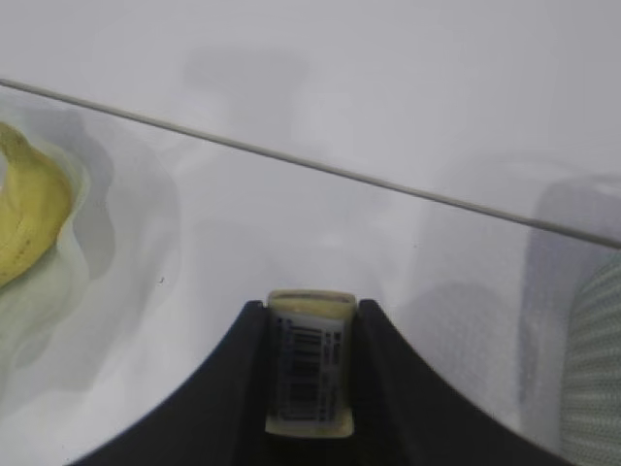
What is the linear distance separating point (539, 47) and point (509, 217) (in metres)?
0.154

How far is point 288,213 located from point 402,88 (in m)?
0.137

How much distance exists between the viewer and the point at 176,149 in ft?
1.179

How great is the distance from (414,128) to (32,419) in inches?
12.68

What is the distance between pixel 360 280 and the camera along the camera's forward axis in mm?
323

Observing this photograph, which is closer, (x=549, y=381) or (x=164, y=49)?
(x=549, y=381)

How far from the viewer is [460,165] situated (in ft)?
1.161

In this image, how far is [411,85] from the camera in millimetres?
379

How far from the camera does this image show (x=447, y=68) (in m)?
0.385

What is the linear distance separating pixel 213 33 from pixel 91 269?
0.695ft

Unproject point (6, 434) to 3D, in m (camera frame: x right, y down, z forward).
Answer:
(-0.185, 0.133, 0.289)

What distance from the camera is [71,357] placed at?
0.305 metres

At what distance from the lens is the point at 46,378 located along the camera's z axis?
301 millimetres

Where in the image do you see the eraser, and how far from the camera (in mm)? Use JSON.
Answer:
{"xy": [310, 364], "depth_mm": 110}

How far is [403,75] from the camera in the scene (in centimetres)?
38.2

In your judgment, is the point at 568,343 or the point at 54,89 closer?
the point at 568,343

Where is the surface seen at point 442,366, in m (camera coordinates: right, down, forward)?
(0.083, 0.096, 0.303)
